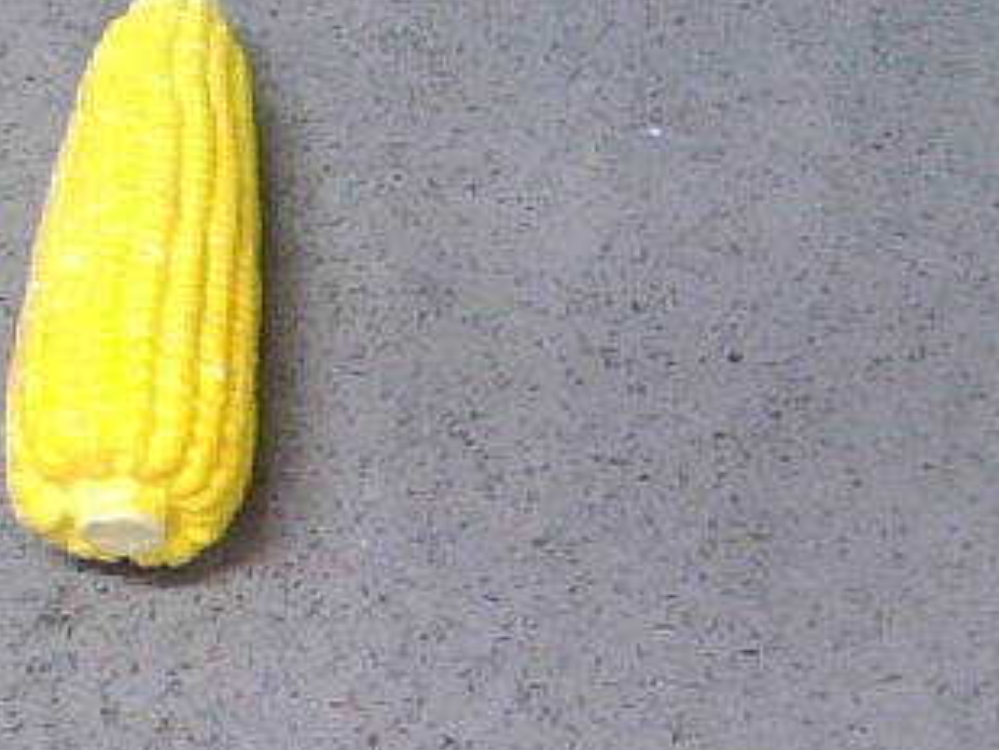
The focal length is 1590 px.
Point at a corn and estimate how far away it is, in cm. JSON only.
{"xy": [134, 386], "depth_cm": 31.6}
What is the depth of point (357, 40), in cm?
44.7
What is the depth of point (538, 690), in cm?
32.3
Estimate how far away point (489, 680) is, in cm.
32.4
